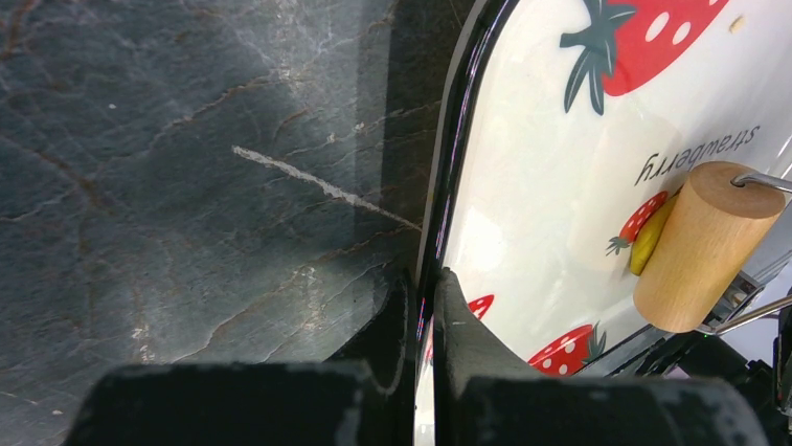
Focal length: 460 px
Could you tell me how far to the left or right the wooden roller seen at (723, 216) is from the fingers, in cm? right: 13.2 centimeters
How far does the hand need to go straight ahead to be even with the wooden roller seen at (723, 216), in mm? 49 millimeters
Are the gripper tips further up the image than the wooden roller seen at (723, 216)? no
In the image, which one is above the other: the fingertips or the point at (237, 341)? the fingertips
